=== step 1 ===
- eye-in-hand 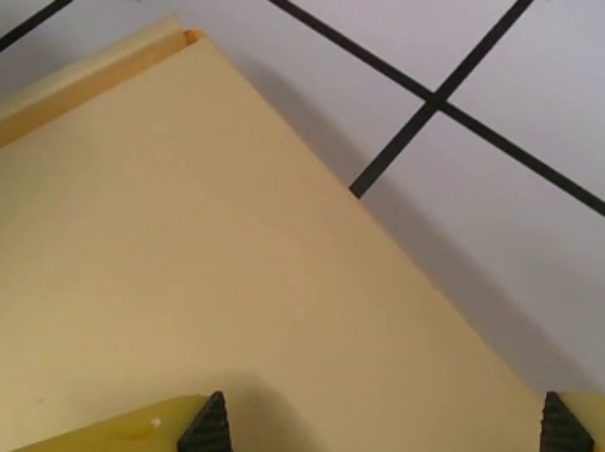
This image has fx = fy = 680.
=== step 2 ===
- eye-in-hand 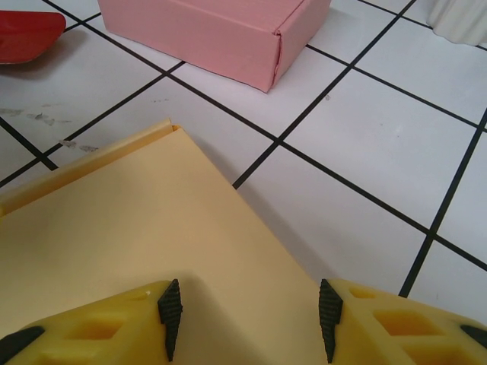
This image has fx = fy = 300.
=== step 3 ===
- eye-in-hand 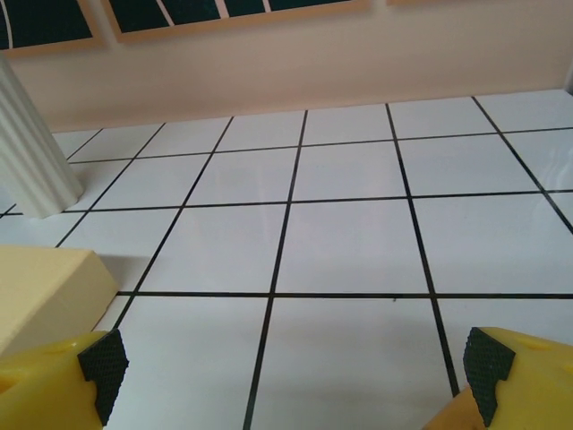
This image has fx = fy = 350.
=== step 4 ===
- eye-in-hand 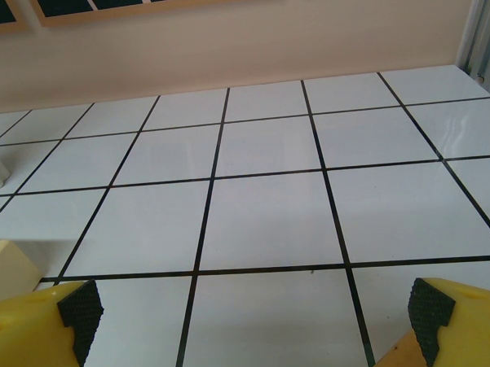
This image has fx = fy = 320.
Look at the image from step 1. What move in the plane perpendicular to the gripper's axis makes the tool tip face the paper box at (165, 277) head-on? left by 3.5 centimetres, up by 1.0 centimetres
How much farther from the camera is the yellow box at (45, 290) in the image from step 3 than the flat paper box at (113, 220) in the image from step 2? 9.3 centimetres
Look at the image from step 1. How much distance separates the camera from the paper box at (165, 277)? 10.9 centimetres
